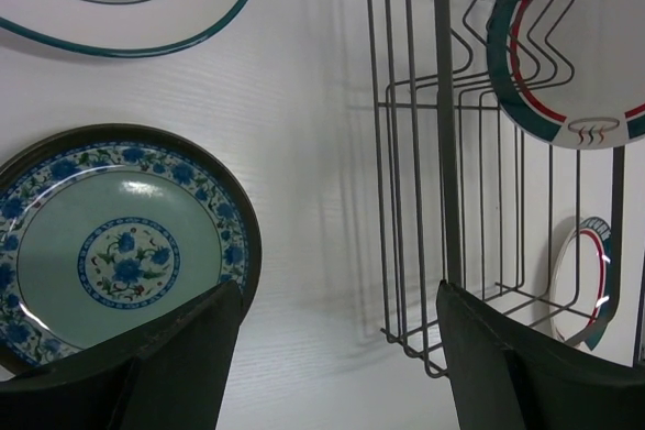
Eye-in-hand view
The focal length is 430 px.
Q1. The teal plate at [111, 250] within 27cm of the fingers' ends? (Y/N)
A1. Y

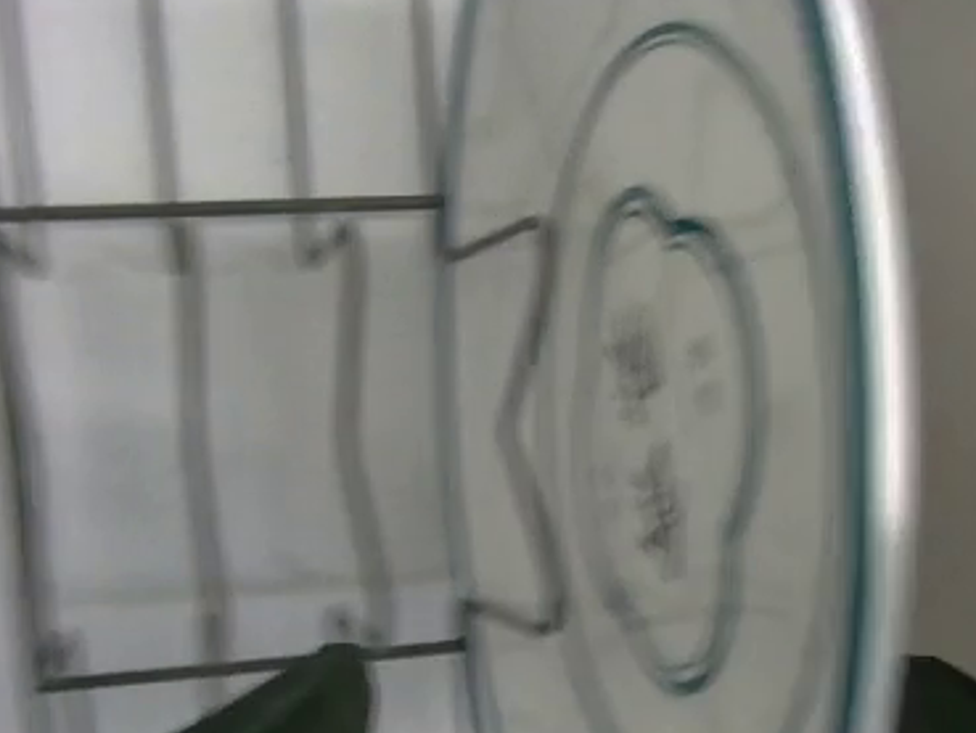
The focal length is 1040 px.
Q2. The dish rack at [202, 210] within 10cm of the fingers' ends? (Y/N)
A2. N

